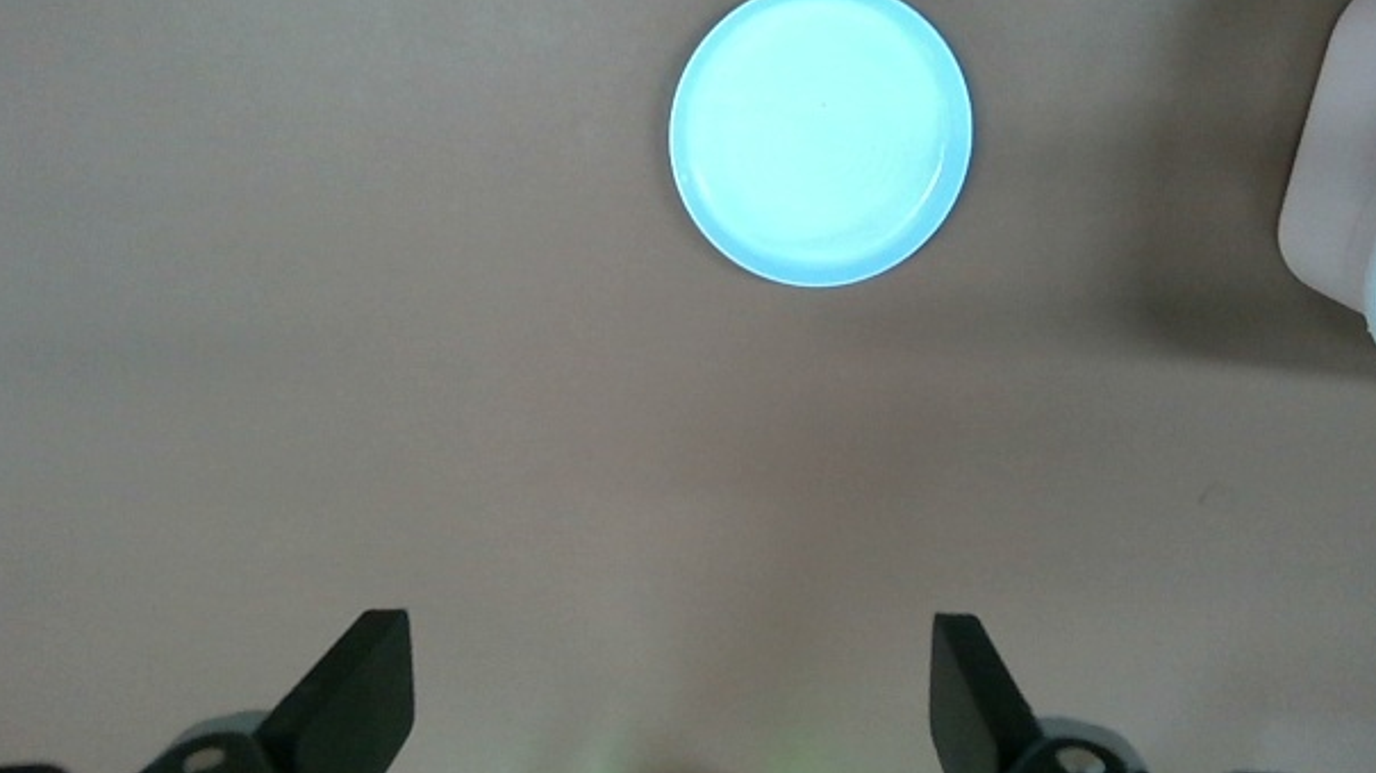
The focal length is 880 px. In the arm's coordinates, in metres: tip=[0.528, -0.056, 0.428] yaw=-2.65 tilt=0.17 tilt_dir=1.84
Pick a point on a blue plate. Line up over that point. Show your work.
Blue plate: pixel (822, 103)
Where the gripper would land: (733, 262)
Gap right in the picture ≈ 0.056 m
Gap up in the picture ≈ 0.098 m
Picture right, in the arm's axes = (cos(yaw), sin(yaw)) = (cos(-2.65), sin(-2.65)) = (-0.882, -0.472)
Picture up, in the arm's axes = (-sin(yaw), cos(yaw)) = (0.472, -0.882)
Move = gap right × picture right + gap up × picture up = 0.056 × (-0.882, -0.472) + 0.098 × (0.472, -0.882) = (-0.003, -0.113) m
Goal = tip + move = (0.528, -0.056) + (-0.003, -0.113) = (0.525, -0.169) m
Length of the move = √((-0.003)² + (-0.113)²) = 0.113 m
Lined up before moving (within 0.02 m)? 0.113 ≥ 0.02, so no
